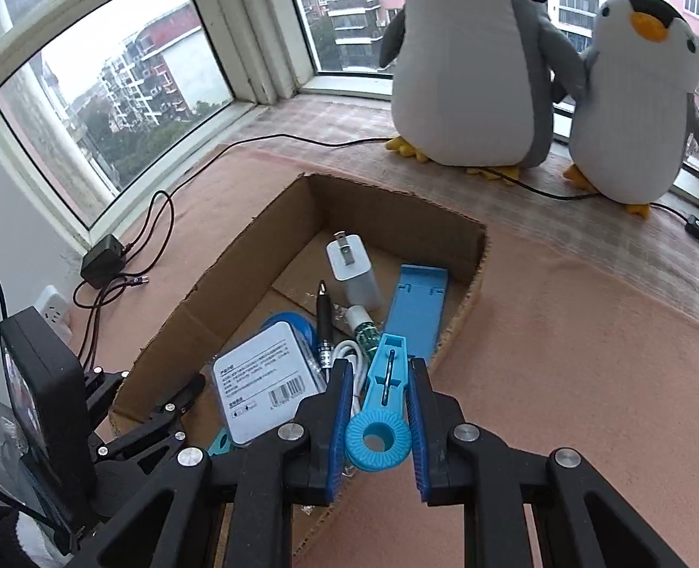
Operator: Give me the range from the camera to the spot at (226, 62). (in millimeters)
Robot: 471 millimetres
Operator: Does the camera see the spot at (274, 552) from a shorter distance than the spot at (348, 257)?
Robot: Yes
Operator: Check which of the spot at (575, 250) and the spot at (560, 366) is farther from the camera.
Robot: The spot at (575, 250)
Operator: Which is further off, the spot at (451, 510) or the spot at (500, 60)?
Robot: The spot at (500, 60)
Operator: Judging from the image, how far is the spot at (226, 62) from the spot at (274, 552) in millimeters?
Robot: 651 millimetres
